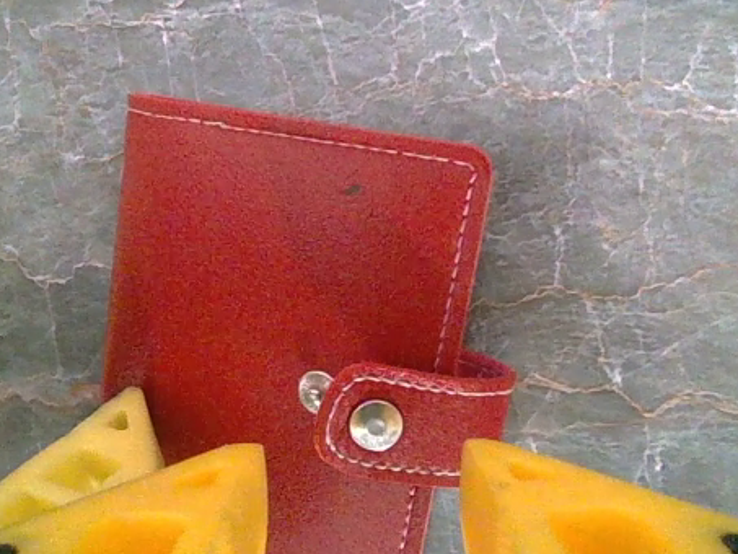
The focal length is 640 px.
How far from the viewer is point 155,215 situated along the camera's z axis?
129 mm

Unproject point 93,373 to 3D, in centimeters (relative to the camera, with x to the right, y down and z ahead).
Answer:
(-6.8, 2.4, 15.8)

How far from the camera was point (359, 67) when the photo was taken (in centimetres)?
13.0

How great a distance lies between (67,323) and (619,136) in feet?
0.439

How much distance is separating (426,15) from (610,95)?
1.55 inches

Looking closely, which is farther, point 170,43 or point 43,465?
point 170,43

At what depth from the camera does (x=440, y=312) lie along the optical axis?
12.2 cm

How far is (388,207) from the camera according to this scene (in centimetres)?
12.0

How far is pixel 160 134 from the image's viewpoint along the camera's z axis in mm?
125

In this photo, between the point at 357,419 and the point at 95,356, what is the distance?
7.8cm

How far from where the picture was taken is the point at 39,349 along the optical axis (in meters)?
0.160

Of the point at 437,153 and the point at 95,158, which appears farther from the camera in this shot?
the point at 95,158

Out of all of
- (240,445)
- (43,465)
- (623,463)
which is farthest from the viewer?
(623,463)

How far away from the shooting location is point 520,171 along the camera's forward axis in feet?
0.415

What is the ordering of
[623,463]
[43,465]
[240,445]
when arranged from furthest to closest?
1. [623,463]
2. [43,465]
3. [240,445]

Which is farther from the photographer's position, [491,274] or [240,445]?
[491,274]

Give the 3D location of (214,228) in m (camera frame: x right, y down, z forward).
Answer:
(-0.031, -0.010, 0.127)

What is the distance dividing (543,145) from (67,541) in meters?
0.102

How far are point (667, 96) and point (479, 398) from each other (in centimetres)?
6.6

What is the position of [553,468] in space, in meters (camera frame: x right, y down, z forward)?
(0.023, 0.024, 0.081)

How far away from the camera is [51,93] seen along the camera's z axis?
0.481ft

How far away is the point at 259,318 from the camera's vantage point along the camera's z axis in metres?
0.128

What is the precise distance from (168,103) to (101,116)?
0.101 feet
